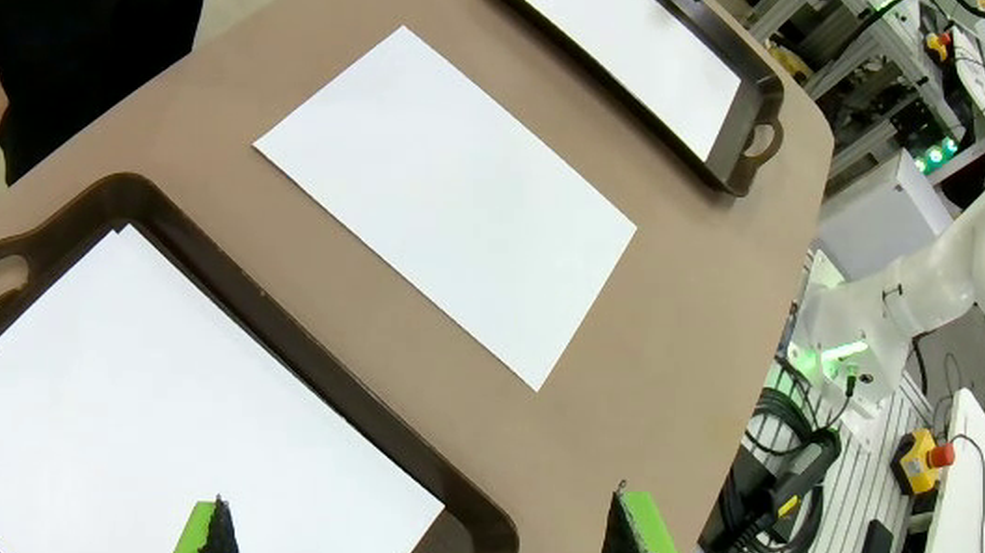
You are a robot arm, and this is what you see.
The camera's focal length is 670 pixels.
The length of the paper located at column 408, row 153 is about 29 cm.
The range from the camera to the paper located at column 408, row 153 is 55 cm.
